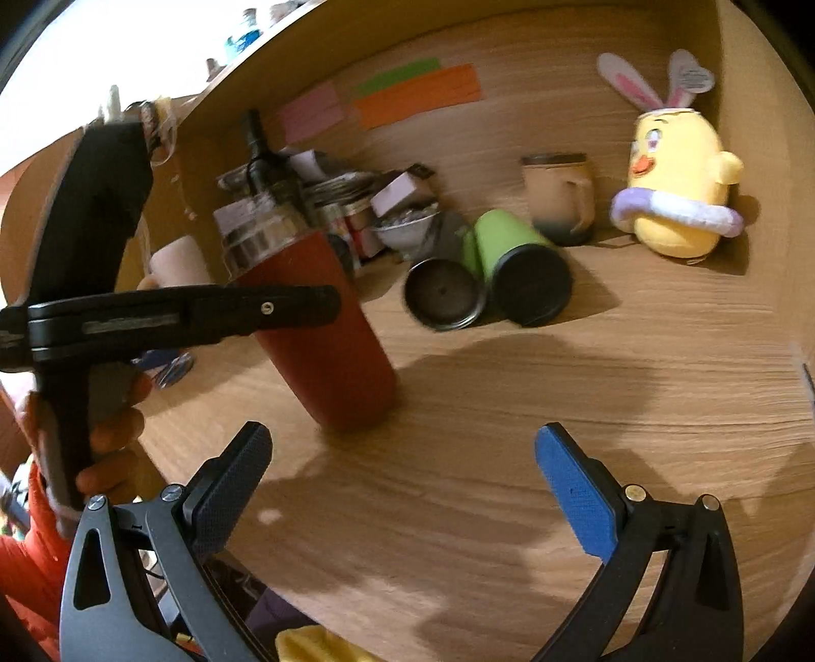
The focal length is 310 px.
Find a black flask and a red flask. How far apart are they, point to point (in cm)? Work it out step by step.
Black flask: pixel (443, 296), depth ≈ 24.6 cm
Red flask: pixel (326, 347), depth ≈ 14.4 cm
Offset in the image plane ≈ 7.8 cm
Depth offset = 24.6 - 14.4 = 10.2 cm
Total distance = √(offset in the image plane² + depth offset²) = √(7.8² + 10.2²) = 12.8 cm
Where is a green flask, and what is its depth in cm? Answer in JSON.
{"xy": [520, 275], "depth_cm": 20.5}
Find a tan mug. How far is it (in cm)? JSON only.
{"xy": [561, 194], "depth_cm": 29.8}
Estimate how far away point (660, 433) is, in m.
0.11
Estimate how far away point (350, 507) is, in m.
0.14
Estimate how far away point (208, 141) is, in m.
0.42
